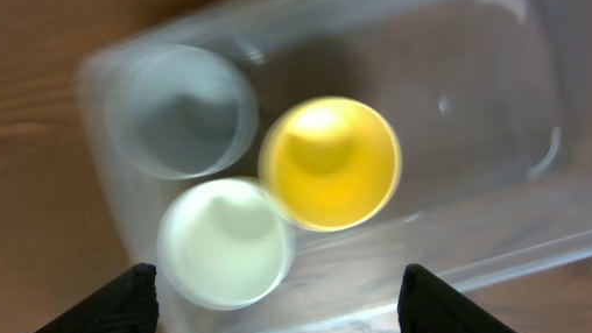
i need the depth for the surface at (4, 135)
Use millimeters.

305 millimeters

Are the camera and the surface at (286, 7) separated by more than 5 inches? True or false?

true

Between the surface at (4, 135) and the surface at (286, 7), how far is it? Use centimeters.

26.1 centimeters

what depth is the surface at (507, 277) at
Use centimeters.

32.4 centimeters

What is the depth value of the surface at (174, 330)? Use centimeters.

33.0 centimeters

